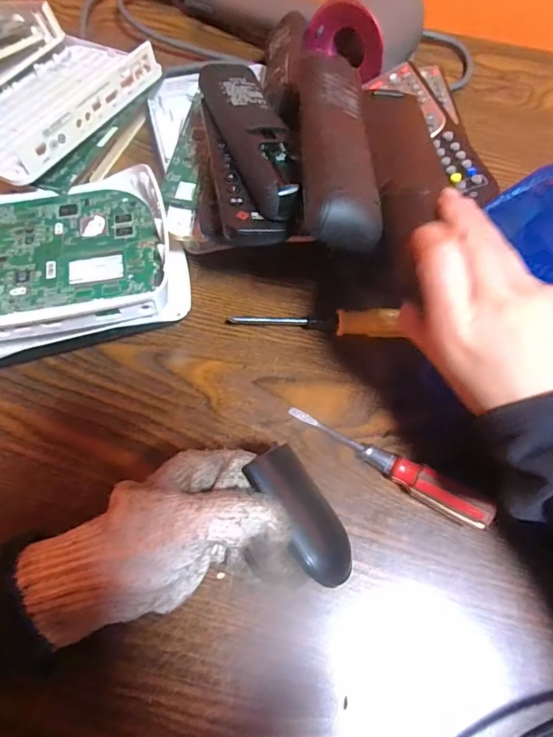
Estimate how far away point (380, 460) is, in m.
0.285
